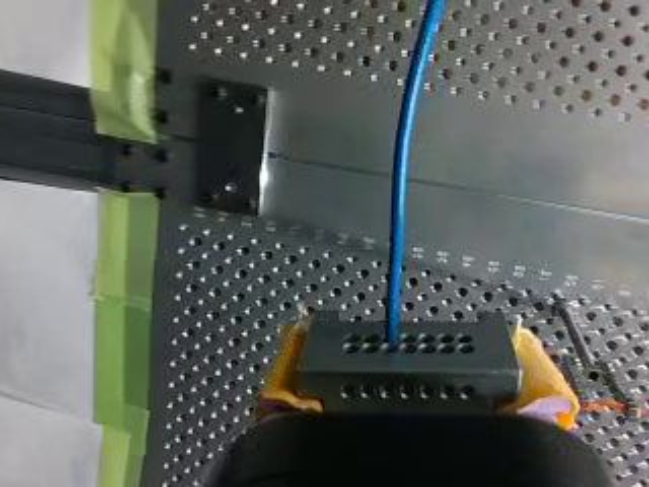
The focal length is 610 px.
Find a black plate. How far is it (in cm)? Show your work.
Location: (234, 147)
Endpoints: (226, 211), (233, 81)
Apparent span = √((233 − 226)² + (211 − 81)²) = 130 px
Real span ≈ 9.9 cm
Distance = focal length × real span ÷ apparent span = 610 × 9.9 ÷ 130 = 46.5 cm
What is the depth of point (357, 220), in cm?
47.7
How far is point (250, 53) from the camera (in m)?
0.46
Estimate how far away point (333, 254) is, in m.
0.49
